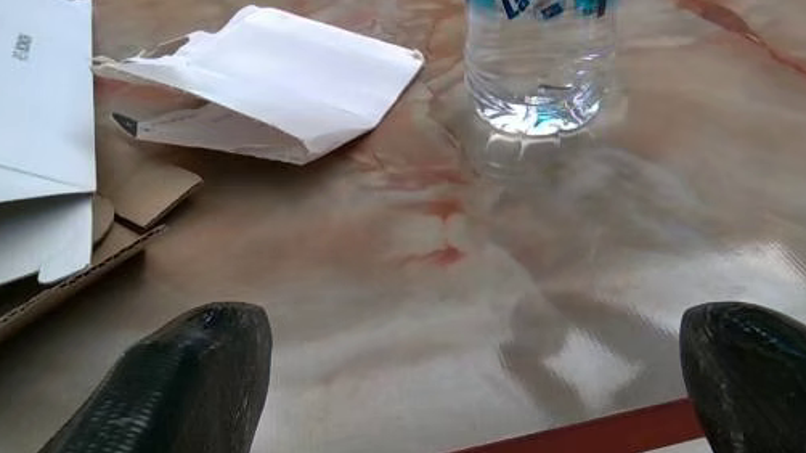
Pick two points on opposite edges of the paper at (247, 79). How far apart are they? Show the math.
True size ≈ 10.0 cm
Endpoints: (124, 60), (392, 103)
Size in the image = √((392 - 124)² + (103 - 60)²) = 271 px
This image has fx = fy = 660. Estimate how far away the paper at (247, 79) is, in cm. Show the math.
Depth = focal length · true size / size in the image = 660 · 10.0 / 271 = 24.4 cm
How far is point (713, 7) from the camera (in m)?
0.31
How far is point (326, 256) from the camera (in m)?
0.20
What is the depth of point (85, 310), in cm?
19.1
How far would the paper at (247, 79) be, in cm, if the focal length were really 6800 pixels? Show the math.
Depth = focal length · true size / size in the image = 6800 · 10.0 / 271 = 250.9 cm
